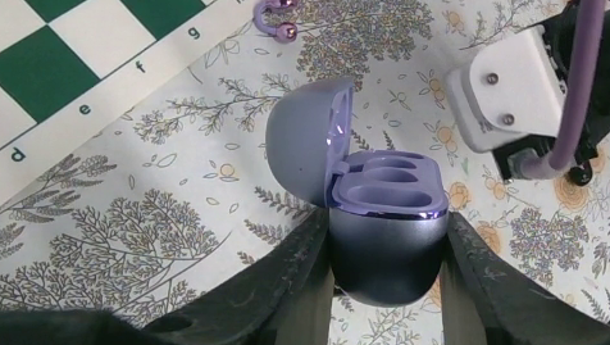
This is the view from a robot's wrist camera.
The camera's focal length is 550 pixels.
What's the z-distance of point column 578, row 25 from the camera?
15.6 centimeters
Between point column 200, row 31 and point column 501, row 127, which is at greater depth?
point column 200, row 31
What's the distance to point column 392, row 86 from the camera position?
37.3 centimeters
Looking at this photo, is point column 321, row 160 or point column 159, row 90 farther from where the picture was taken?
point column 159, row 90
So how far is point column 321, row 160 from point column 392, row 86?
26.5 centimeters
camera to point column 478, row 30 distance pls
41.4 centimeters
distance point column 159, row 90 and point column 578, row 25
22.6 centimeters
